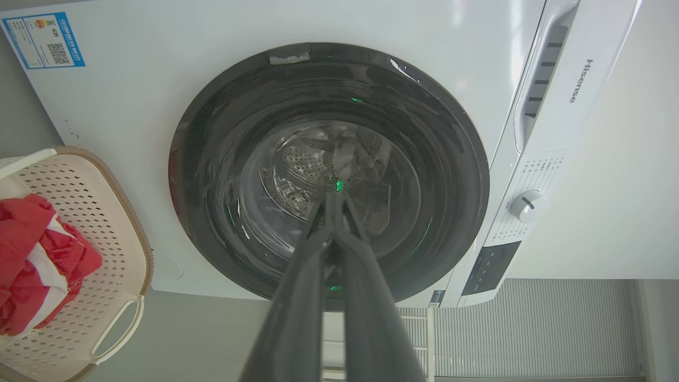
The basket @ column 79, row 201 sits 41.3 centimetres from the camera.
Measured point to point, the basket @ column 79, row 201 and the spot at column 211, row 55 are 33.3 centimetres apart.
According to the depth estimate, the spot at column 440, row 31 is 31.5 centimetres from the camera.
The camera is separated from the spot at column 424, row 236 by 45.6 centimetres.
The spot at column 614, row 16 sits 29.8 centimetres from the camera.
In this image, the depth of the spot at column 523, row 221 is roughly 46.7 centimetres.
